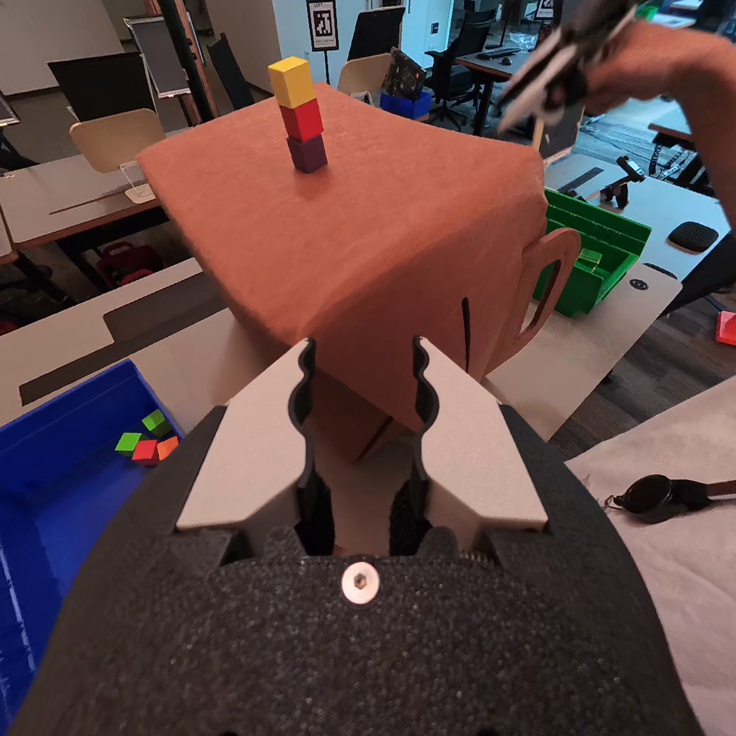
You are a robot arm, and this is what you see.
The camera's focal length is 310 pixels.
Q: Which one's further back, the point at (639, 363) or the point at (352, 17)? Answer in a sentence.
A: Ranking the point at (639, 363) and the point at (352, 17) by depth, the farther comes out as the point at (352, 17).
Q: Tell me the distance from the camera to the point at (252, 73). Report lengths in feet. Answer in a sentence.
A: The camera's distance to the point at (252, 73) comes out to 14.6 feet.
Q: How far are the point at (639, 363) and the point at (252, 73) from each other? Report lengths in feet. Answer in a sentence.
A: The real-world distance between the point at (639, 363) and the point at (252, 73) is approximately 19.5 feet.
